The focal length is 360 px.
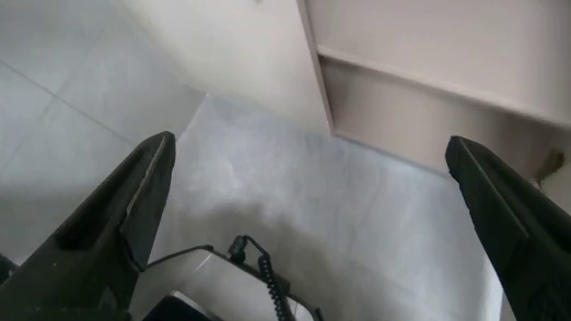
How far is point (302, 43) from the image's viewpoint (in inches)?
18.73

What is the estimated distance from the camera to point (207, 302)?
0.759 meters

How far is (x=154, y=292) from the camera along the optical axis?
0.773m

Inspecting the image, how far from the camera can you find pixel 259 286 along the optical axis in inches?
30.00

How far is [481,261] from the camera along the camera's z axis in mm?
798

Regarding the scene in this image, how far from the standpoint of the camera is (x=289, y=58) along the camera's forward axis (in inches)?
21.05
